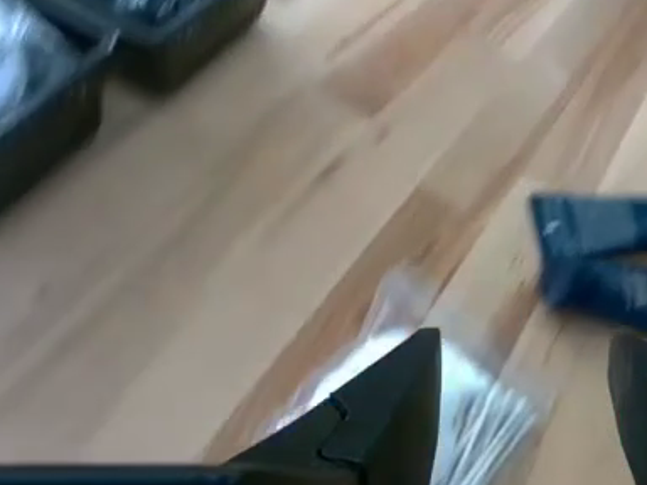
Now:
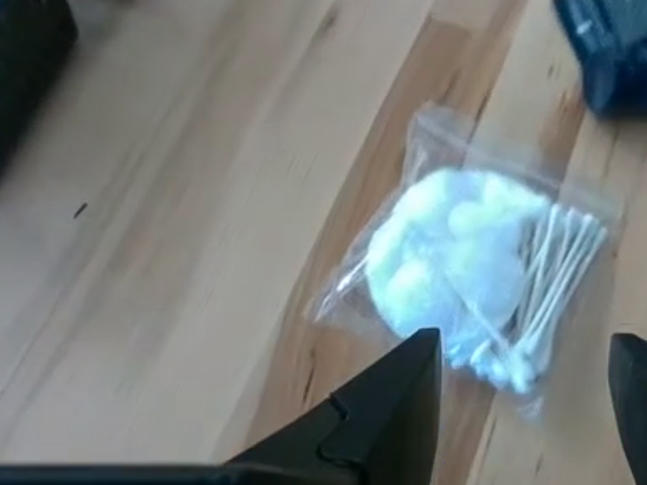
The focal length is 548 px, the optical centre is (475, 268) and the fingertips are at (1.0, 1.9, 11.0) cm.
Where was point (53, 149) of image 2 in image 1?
[37, 223]
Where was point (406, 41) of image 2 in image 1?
[396, 202]
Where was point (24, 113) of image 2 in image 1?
[21, 187]
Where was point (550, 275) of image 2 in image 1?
[476, 452]
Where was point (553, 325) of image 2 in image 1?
out of view
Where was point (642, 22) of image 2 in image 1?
[601, 237]
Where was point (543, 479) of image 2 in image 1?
out of view
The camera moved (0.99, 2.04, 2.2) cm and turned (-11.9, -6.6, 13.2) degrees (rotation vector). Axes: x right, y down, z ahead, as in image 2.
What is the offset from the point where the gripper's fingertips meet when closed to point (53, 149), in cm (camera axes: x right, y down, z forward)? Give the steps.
Same point in image 1: (37, 223)
Lens distortion: small
With the camera's turn undone = (37, 223) rotated by (11.9, 6.6, -13.2) degrees = (113, 204)
Shift in x = 113 - 53 = 60 px
Pixels from centre = 113 - 475 = -362 px
Depth = (focal length · move right - pixels from centre · move ahead) / shift = (548 · 0.99 - (-362) · 2.2) / 60 = (542.52 - (-796.4)) / 60 = 1338.92 / 60 = 22.3 cm
Right of the camera ≈ -17.4 cm
Down from the camera ≈ -5.0 cm
Offset = (right, down, depth) - fingertips = (-17.4, -5.0, 22.3) - (1.0, 1.9, 11.0) = (-18.4, -6.9, 11.3) cm
Is that point where the fingertips would close? no
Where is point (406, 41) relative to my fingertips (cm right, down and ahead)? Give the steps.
Same point in image 1: (396, 202)
Lens distortion: small
With the camera's turn undone = (396, 202) rotated by (11.9, 6.6, -13.2) degrees = (430, 98)
Shift in y = 98 - 41 = 57 px
Pixels from centre = 98 - 268 = -170 px
Depth = (focal length · move down - pixels from centre · move ahead) / shift = (548 · 2.04 - (-170) · 2.2) / 57 = (1117.92 - (-374)) / 57 = 1491.92 / 57 = 26.2 cm
Right of the camera = (x - centre x) · depth / focal length = (406 - 475) · 26.2 / 548 = -3.3 cm
Down from the camera = (y - centre y) · depth / focal length = (41 - 268) · 26.2 / 548 = -10.9 cm
Offset = (right, down, depth) - fingertips = (-3.3, -10.9, 26.2) - (1.0, 1.9, 11.0) = (-4.3, -12.8, 15.2) cm
Is that point where the fingertips would close? no
